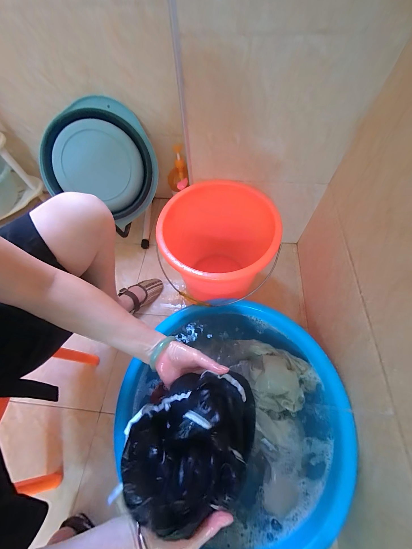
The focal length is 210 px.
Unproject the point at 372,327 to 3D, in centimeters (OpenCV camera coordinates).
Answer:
(31.6, 10.0, 40.3)

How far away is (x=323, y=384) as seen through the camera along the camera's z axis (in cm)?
49.4

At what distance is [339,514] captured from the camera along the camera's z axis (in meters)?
0.389

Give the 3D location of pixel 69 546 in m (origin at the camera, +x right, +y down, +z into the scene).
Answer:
(-0.164, 0.328, 0.255)

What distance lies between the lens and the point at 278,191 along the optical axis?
0.657 metres

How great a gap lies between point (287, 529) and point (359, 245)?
0.562m

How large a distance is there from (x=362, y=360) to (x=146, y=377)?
0.481 m

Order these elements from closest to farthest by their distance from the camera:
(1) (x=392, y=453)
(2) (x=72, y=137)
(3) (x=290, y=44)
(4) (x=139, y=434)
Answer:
(4) (x=139, y=434)
(1) (x=392, y=453)
(3) (x=290, y=44)
(2) (x=72, y=137)

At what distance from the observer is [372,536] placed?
1.255ft

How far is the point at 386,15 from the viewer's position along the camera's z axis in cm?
35.3

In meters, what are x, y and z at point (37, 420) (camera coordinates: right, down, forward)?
(-0.485, 0.421, 0.611)

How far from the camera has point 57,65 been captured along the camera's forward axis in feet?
2.007

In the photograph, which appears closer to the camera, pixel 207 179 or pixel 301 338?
pixel 301 338

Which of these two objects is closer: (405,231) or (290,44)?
(405,231)

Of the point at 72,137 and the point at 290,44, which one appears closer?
the point at 290,44

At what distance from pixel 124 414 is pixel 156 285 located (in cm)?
40.3

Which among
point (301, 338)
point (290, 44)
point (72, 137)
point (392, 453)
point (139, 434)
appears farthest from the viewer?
point (72, 137)

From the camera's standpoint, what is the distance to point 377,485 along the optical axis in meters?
0.370

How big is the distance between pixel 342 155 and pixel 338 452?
0.703 m

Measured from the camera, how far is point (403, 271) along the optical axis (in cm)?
34.1

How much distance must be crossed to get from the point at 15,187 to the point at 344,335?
4.217 feet

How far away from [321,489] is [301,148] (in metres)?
0.771

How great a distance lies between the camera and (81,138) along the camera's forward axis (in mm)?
665
